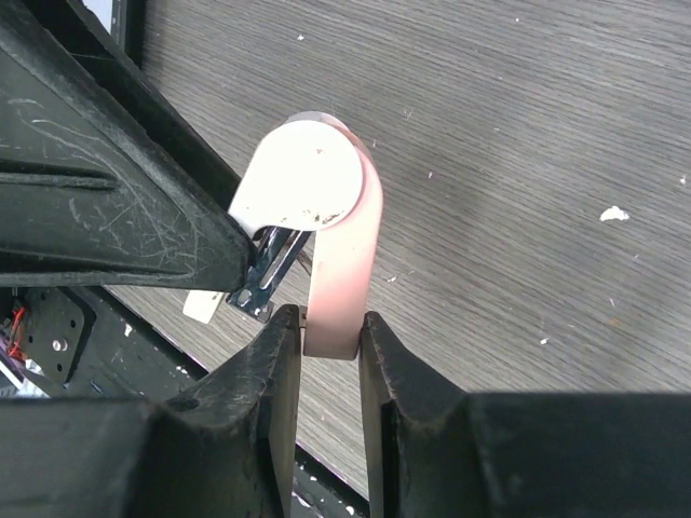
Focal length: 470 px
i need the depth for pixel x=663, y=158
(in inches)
7.5
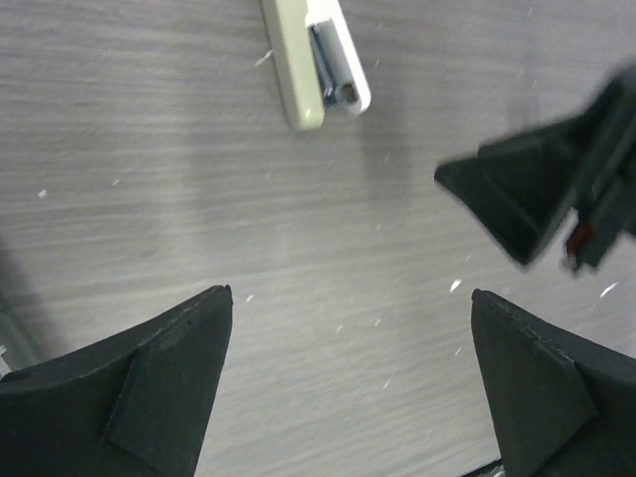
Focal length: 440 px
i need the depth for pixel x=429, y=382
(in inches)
14.9
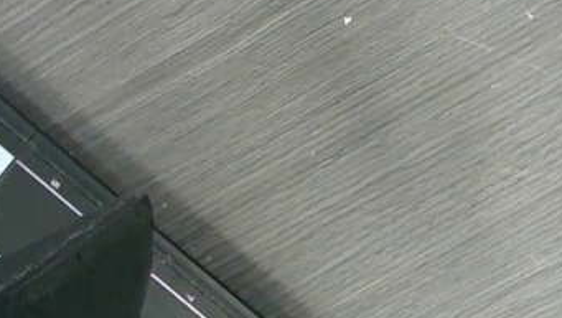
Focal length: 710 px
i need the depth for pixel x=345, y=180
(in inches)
12.0
